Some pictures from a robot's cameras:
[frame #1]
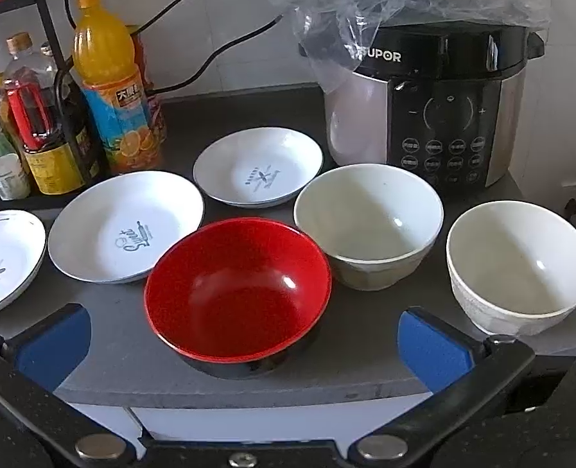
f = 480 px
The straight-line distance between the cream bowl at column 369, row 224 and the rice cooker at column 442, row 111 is 15cm.
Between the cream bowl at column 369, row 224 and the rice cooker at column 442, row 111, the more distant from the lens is the cream bowl.
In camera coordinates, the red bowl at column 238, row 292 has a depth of 49cm.
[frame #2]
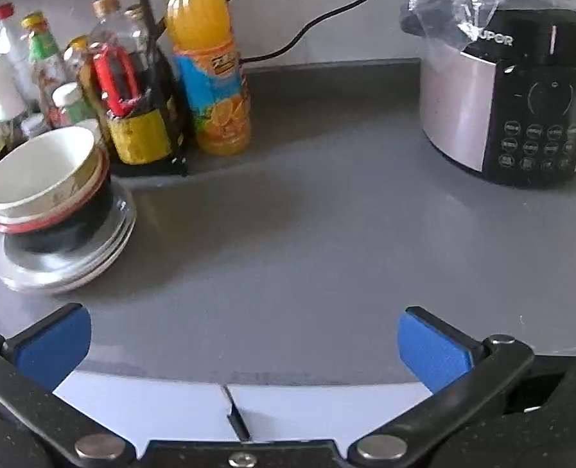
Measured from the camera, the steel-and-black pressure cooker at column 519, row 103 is 46cm away.
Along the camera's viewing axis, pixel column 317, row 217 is 59cm out.
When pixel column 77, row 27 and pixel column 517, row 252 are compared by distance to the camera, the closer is pixel column 517, row 252.
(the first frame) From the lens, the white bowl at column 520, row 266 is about 48cm away.
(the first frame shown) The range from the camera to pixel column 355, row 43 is 44cm.
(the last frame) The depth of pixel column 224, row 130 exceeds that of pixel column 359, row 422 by 15cm.
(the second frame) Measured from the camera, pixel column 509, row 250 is 51cm away.
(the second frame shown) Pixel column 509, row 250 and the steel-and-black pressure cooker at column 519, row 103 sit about 16cm from each other.
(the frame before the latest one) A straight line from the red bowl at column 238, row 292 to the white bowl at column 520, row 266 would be 31cm long.
